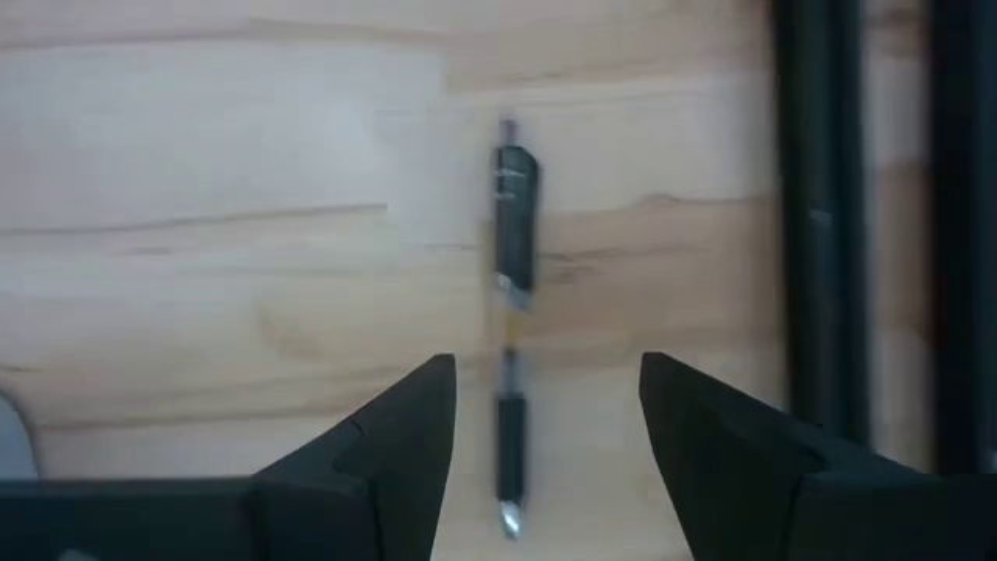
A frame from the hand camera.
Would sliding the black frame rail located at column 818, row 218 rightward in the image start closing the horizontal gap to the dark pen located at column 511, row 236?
No
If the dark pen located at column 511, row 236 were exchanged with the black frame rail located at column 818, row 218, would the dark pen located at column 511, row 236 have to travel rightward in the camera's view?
Yes
